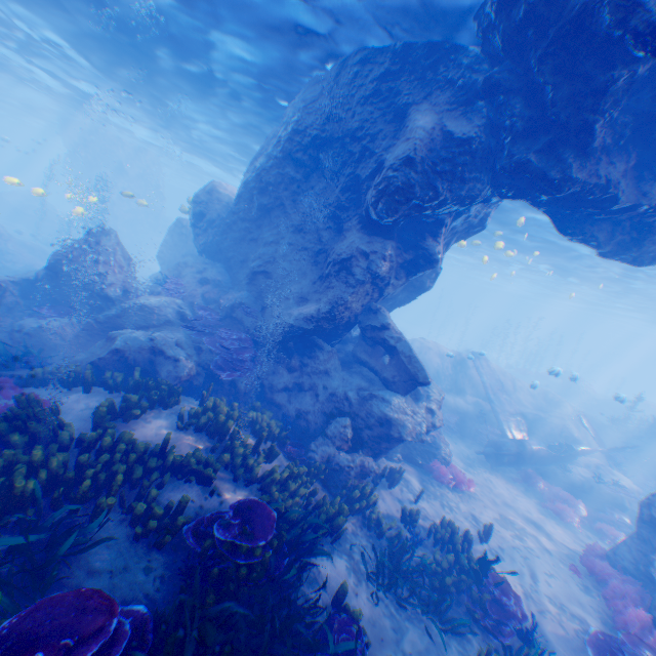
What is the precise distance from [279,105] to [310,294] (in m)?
10.2

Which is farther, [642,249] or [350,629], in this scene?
[642,249]

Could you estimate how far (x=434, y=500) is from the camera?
1126cm

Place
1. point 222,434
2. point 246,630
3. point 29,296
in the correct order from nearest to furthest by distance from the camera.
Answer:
point 246,630 < point 222,434 < point 29,296

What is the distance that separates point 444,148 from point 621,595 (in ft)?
42.5

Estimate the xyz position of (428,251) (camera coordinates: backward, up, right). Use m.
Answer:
(-11.15, 2.60, 3.43)

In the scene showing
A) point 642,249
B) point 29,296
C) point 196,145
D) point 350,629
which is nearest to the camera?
point 350,629

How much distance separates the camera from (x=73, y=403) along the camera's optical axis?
7617 millimetres

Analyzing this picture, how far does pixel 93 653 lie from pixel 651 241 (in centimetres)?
1411

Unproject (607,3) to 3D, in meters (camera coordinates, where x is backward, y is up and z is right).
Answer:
(-5.39, 5.33, 4.59)

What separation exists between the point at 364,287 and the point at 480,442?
13494mm

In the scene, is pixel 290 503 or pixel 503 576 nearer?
pixel 290 503

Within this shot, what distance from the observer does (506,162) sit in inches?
322

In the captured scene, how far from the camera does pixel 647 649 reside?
6914mm

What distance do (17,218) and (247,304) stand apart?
39.2 m

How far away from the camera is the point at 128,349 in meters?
9.55

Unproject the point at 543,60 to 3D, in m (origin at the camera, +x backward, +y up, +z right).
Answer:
(-6.69, 5.45, 4.40)

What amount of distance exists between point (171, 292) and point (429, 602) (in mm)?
13487

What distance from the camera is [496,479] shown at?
15.7 m

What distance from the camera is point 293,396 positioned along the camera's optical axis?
11.3 m

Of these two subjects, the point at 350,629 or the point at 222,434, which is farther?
the point at 222,434

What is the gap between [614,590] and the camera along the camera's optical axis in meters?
9.30

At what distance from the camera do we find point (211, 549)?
531 cm
